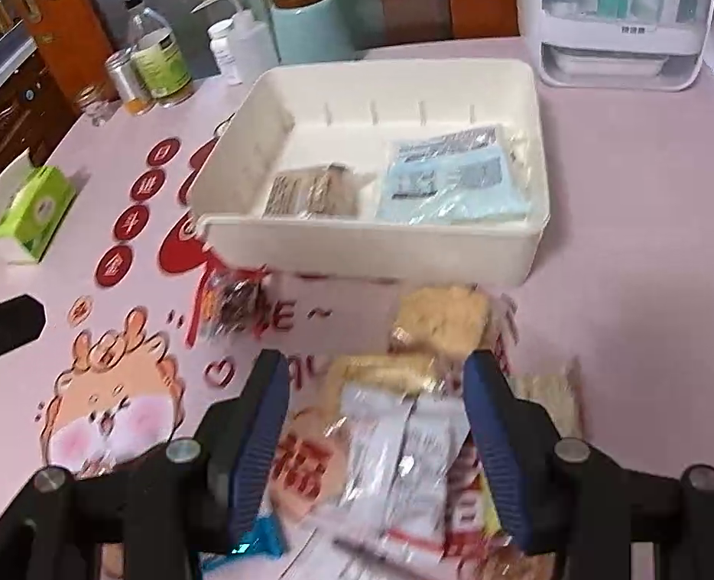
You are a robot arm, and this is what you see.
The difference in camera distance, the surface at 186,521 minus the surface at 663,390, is -24 centimeters.
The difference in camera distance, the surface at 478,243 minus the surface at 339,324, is -7 centimeters.
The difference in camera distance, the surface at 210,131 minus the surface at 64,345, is 17 centimeters.
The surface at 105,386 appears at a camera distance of 41 centimeters.
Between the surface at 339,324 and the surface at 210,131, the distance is 38 centimeters.
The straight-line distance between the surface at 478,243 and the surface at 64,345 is 45 centimeters.
